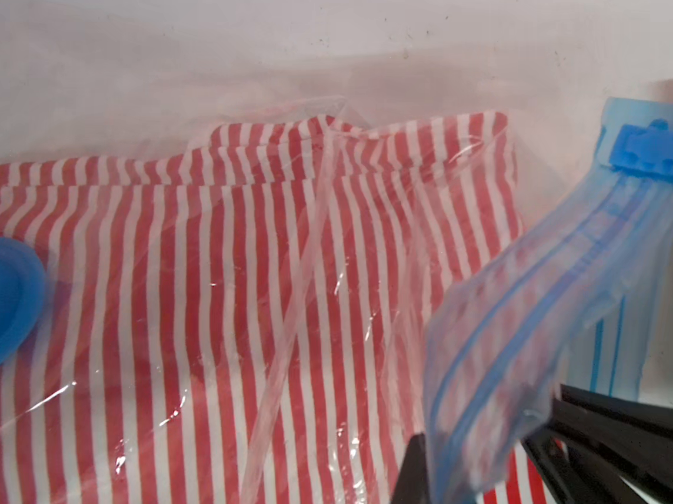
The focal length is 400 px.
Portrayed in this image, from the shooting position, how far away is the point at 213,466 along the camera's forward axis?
193 mm

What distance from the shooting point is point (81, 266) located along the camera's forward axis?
21.1cm

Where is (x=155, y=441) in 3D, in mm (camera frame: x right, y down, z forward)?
(-75, 77, 197)

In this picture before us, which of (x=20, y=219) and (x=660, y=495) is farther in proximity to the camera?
(x=20, y=219)

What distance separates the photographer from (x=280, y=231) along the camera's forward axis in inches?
7.95

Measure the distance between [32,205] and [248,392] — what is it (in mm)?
129

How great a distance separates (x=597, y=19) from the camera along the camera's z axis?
0.20 metres

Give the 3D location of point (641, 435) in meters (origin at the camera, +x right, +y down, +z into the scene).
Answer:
(0.089, 0.051, 0.101)

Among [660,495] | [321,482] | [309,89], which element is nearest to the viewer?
[660,495]

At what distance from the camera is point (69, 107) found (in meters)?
0.22

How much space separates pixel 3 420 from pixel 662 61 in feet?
1.22

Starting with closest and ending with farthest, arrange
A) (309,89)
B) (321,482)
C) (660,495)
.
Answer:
1. (660,495)
2. (321,482)
3. (309,89)

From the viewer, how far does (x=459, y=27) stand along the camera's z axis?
0.21 meters

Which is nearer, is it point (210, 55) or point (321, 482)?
point (321, 482)

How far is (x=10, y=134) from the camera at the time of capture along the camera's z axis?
0.22m

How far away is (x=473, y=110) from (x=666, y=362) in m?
0.16

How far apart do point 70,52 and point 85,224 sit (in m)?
0.08

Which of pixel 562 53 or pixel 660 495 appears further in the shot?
pixel 562 53

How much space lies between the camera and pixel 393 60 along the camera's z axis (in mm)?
209

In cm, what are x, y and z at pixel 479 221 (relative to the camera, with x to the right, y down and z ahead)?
(7.2, -1.5, 18.8)

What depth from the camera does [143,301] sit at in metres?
0.21

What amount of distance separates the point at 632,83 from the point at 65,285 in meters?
0.31

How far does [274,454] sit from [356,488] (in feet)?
0.13
